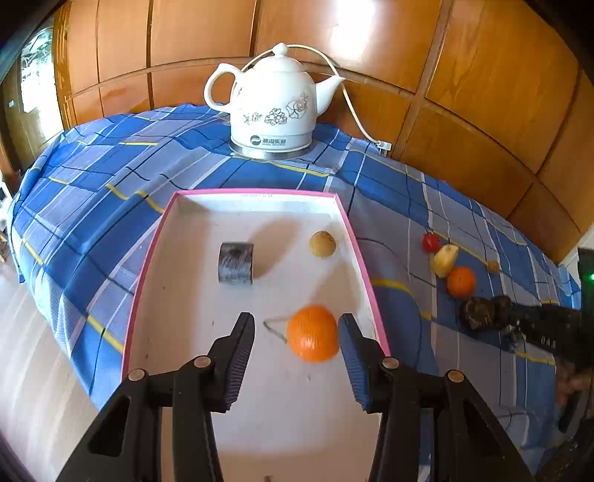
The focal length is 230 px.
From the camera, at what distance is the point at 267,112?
28.4cm

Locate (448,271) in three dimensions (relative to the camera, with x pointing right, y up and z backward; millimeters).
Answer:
(184, -16, -230)

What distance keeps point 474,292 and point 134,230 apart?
1.462 feet

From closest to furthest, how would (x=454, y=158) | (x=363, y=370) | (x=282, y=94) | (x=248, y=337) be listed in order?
(x=363, y=370) → (x=248, y=337) → (x=282, y=94) → (x=454, y=158)

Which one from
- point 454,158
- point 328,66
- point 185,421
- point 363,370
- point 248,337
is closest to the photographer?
point 185,421

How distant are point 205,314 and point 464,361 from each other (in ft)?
0.865

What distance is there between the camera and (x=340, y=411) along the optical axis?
14.1 centimetres

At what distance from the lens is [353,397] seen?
0.149 m

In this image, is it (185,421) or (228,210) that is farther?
(228,210)

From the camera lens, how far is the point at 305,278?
21.0cm

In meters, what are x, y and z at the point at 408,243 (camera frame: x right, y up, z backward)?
(0.149, 0.021, -0.273)

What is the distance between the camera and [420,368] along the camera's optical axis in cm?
15.2

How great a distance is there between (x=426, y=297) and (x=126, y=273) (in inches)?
12.68

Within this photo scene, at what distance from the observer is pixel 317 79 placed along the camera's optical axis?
1.256 feet

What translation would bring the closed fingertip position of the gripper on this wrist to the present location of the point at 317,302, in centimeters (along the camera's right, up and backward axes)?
(1.9, -0.4, -6.6)

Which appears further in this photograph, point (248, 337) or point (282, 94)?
point (282, 94)

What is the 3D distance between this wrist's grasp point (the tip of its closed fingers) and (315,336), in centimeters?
2.2

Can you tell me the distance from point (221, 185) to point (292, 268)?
162 millimetres

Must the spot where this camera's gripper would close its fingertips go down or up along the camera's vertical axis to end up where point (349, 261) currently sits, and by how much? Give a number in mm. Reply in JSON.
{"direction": "up", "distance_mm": 32}

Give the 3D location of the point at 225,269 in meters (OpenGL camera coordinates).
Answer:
(-0.055, -0.009, -0.172)

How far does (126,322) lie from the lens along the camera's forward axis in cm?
15.4

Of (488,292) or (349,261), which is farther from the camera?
(488,292)

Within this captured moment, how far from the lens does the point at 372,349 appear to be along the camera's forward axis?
0.085 meters

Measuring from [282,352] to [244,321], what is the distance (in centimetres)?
7.5

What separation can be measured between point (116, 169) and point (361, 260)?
0.435 metres

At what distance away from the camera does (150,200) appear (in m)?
0.241

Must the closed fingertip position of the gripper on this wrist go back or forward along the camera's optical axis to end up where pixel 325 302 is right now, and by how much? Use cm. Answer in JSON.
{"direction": "forward", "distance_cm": 6.7}
